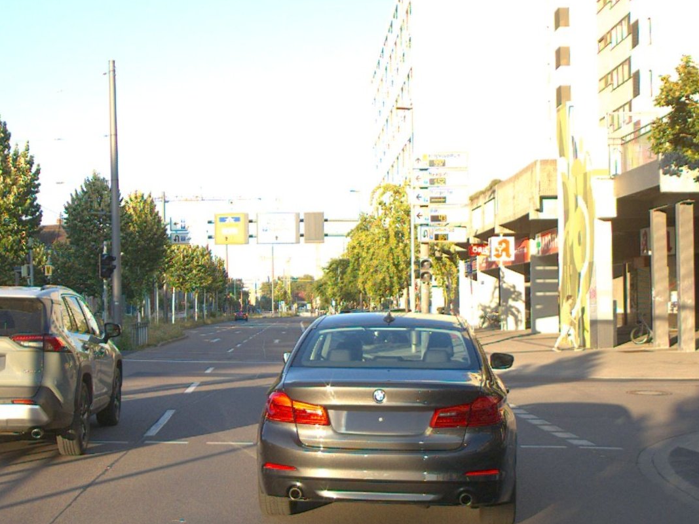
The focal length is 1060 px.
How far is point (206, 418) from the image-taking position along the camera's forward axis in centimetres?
1409

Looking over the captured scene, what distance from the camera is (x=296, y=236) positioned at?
223 feet

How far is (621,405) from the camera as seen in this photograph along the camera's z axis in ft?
54.7

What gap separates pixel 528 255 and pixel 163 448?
132 feet

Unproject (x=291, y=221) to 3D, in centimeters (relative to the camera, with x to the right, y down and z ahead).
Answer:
(-377, -247, 6821)

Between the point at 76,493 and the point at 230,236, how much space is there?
59874 mm

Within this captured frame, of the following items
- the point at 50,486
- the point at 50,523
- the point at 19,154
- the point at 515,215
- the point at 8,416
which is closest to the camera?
the point at 50,523

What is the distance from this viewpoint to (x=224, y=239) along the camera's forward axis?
6796cm

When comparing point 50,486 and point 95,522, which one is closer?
point 95,522

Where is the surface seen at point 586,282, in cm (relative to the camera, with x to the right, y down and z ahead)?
(797, 66, 3623)

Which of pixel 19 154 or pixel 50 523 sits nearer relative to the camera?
pixel 50 523

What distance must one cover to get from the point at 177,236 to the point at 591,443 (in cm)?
5743

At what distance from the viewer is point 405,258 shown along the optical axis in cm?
4445

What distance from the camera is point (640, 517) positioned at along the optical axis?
800 cm

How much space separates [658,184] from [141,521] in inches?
1044

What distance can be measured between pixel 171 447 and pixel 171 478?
190 centimetres

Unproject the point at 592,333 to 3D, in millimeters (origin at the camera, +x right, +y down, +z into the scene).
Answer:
(7986, 2245, 35395)

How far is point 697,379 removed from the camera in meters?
21.7

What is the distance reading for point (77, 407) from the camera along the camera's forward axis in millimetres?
10074

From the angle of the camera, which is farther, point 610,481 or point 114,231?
point 114,231

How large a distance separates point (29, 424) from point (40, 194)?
1923cm

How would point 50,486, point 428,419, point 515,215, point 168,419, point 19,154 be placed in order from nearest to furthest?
point 428,419
point 50,486
point 168,419
point 19,154
point 515,215

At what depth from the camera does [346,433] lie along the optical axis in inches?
257
